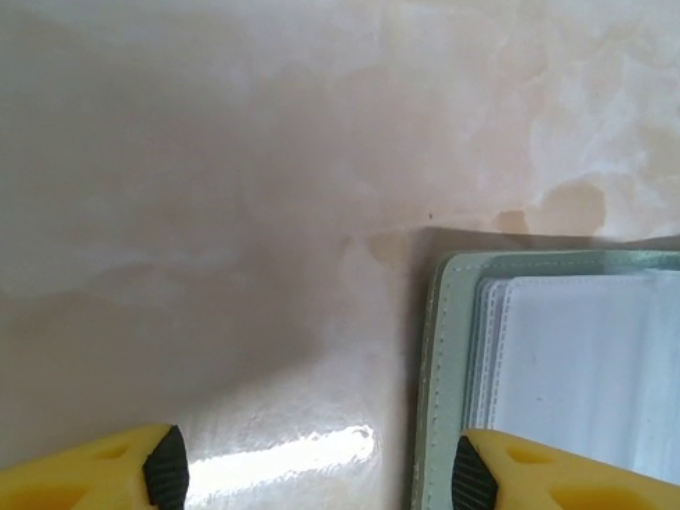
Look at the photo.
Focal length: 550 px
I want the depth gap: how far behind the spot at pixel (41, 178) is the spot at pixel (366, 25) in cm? 2.5
